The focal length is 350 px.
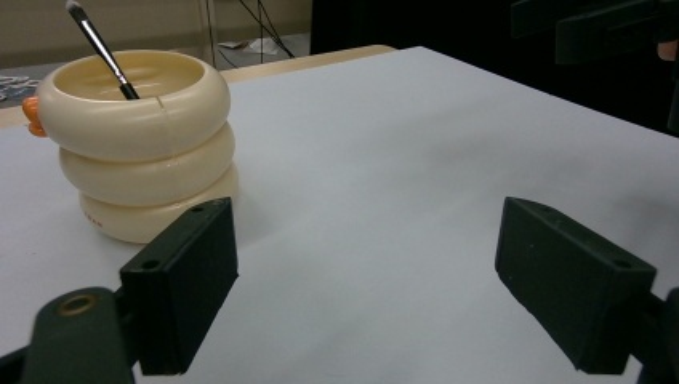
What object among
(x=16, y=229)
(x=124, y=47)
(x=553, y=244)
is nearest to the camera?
(x=553, y=244)

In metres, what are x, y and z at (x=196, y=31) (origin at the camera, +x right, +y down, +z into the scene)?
(-0.650, -0.731, 1.566)

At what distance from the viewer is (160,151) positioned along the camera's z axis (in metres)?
0.187

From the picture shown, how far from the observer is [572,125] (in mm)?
451

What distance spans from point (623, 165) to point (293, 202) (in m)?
0.366

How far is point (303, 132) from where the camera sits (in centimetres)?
36.7

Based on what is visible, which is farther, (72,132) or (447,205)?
(447,205)

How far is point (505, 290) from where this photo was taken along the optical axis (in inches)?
9.04

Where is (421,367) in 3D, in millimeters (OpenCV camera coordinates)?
(44, 94, 185)

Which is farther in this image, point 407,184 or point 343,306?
point 407,184

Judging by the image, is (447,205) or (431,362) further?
(447,205)

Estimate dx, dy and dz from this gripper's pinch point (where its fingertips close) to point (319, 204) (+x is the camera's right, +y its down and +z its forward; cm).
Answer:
(-2.6, 0.2, 16.6)

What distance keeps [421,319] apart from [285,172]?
0.168 metres

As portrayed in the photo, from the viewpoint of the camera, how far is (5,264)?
20.7 cm

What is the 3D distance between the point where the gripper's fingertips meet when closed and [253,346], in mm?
117

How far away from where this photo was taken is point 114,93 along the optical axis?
0.233 metres

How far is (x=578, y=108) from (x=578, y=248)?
21.21 inches

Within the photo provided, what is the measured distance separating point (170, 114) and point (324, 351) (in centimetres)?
15.0

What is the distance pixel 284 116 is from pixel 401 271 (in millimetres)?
232

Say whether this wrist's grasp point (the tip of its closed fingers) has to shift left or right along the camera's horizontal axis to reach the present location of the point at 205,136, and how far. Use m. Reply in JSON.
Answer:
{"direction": "left", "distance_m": 0.088}

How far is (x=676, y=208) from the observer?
0.324 meters

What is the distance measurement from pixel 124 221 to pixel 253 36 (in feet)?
5.635

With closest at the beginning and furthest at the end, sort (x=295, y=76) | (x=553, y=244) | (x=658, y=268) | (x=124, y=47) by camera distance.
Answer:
(x=553, y=244)
(x=658, y=268)
(x=295, y=76)
(x=124, y=47)

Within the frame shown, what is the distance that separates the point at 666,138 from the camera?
44.7 cm

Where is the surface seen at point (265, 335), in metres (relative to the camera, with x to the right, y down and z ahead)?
(-0.041, 0.078, 0.190)

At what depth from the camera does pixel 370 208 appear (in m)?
0.282

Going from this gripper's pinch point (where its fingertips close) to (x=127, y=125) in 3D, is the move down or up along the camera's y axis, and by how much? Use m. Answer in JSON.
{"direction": "up", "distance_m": 0.041}
